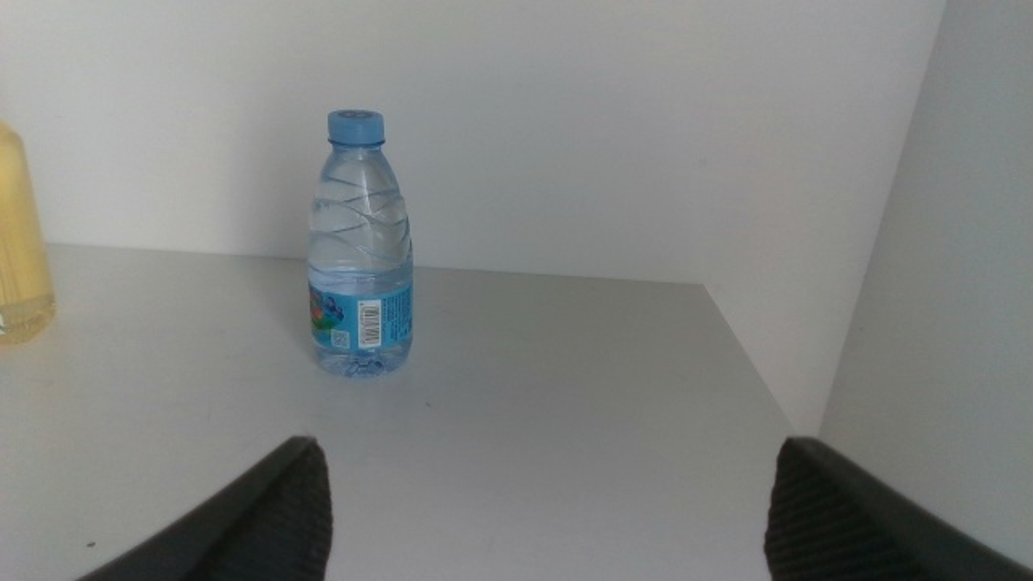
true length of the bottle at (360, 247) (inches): 7
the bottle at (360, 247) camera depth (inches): 18
